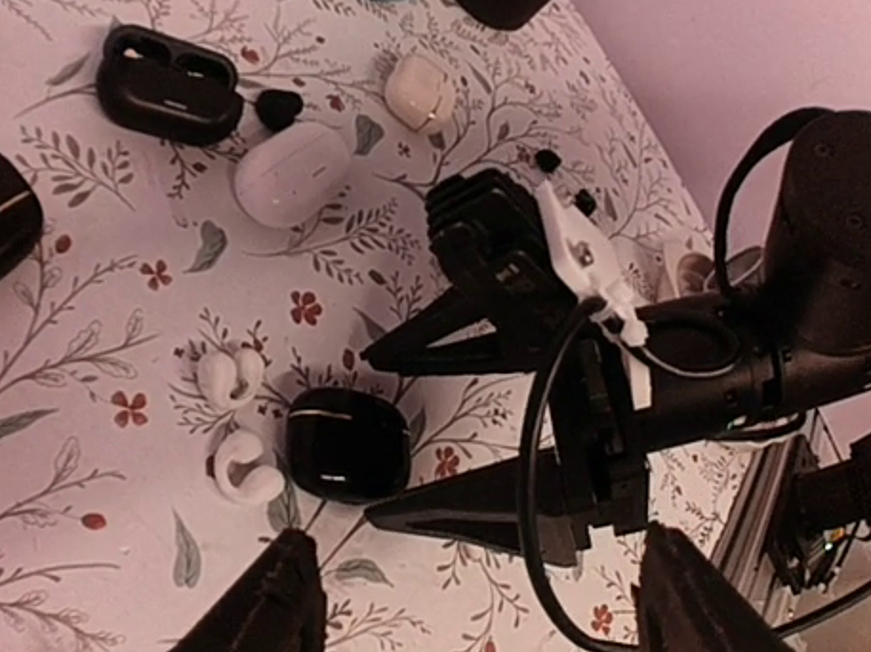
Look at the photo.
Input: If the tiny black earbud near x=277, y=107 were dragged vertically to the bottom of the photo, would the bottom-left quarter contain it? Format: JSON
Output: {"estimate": "yes"}
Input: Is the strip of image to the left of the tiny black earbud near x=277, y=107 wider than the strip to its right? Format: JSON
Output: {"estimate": "no"}
